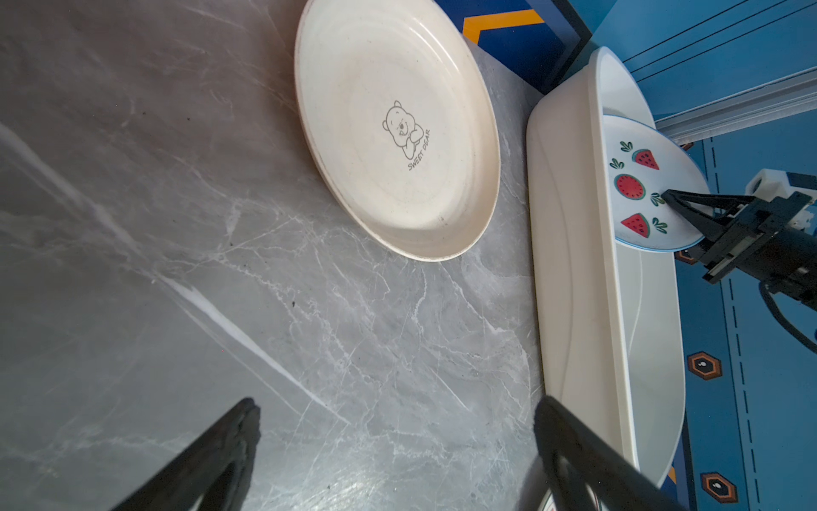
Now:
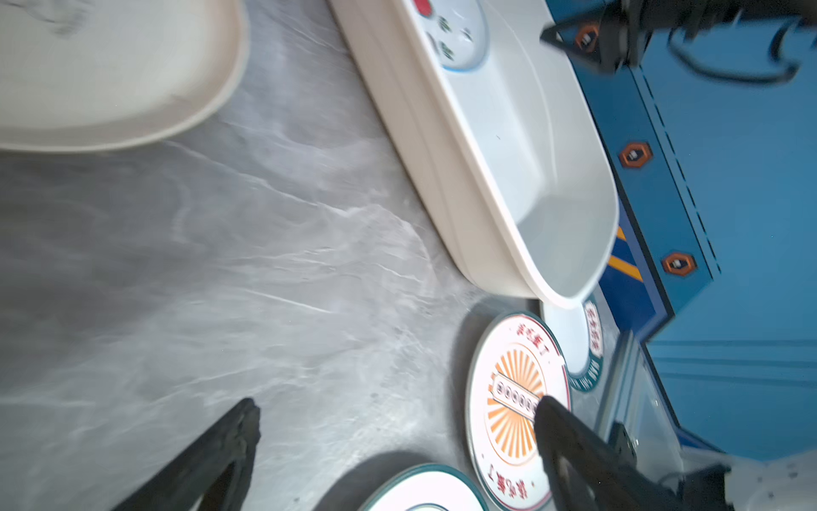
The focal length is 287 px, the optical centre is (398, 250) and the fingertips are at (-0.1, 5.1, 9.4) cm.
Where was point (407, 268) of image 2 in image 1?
[515, 392]
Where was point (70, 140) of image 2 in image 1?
[397, 239]
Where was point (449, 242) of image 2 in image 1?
[551, 384]
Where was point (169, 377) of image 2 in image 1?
[383, 421]
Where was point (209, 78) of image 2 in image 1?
[466, 215]
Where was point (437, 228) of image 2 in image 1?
[544, 364]
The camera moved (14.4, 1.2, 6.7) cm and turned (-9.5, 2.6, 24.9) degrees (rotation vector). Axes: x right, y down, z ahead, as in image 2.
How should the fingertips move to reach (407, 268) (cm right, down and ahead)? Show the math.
Same point in image 1: (515, 392)
Lens distortion: small
Without the rotation = (515, 392) rotated by (9.5, -2.6, -24.9) degrees = (531, 282)
Disparity in x = 531 - 407 = 124 px
Pixels from centre = 531 - 398 = 133 px
Depth = (focal length · move right - pixels from centre · move ahead) / disparity = (287 · 14.4 - 133 · 6.7) / 124 = (4132.8 - 891.1) / 124 = 3241.7 / 124 = 26.1 cm
Right of the camera = (x - centre x) · depth / focal length = (407 - 398) · 26.1 / 287 = 0.8 cm
Down from the camera = (y - centre y) · depth / focal length = (268 - 250) · 26.1 / 287 = 1.6 cm
From the fingertips = (right, down, depth) - fingertips = (0.8, 1.6, 26.1) - (-0.1, 5.1, 9.4) = (0.9, -3.5, 16.7) cm
Would closing now pinch that exact spot? no
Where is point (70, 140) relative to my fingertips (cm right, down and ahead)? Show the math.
Same point in image 1: (397, 239)
Lens distortion: small
Without the rotation = (397, 239) rotated by (9.5, -2.6, -24.9) degrees = (369, 196)
Disparity in x = 369 - 70 = 299 px
Pixels from centre = 369 - 398 = -29 px
Depth = (focal length · move right - pixels from centre · move ahead) / disparity = (287 · 14.4 - (-29) · 6.7) / 299 = (4132.8 - (-194.3)) / 299 = 4327.1 / 299 = 14.5 cm
Right of the camera ≈ -16.6 cm
Down from the camera ≈ -5.2 cm
From the fingertips = (right, down, depth) - fingertips = (-16.6, -5.2, 14.5) - (-0.1, 5.1, 9.4) = (-16.5, -10.3, 5.1) cm
Would closing now pinch that exact spot? no
